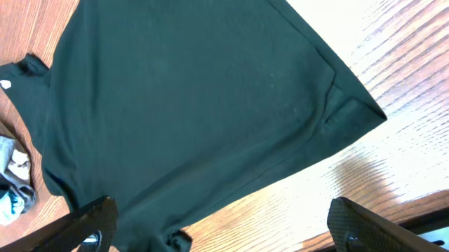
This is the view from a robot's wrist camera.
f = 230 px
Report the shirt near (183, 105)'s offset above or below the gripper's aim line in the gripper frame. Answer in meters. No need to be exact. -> It's 0.04 m down in the gripper's frame.
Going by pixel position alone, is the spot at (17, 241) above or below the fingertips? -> The spot at (17, 241) appears below the fingertips in the frame.
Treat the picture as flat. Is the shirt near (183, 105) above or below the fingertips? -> The shirt near (183, 105) appears above the fingertips in the picture.
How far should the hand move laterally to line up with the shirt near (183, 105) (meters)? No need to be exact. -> Just about 0.06 m to the left.
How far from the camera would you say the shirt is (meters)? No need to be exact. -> Estimated at 0.34 m.
